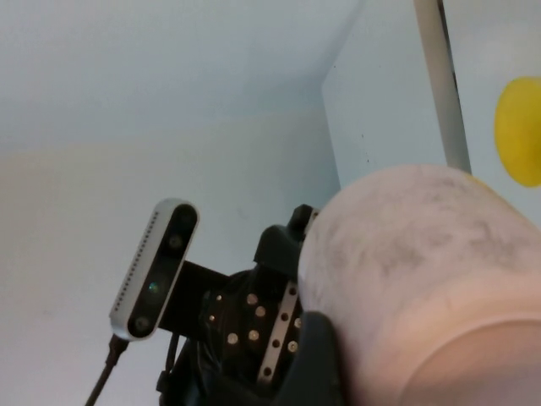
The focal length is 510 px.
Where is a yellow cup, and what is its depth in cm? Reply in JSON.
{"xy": [517, 123], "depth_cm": 38.3}
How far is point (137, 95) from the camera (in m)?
1.091
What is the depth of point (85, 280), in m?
1.306
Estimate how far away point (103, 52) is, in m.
0.875
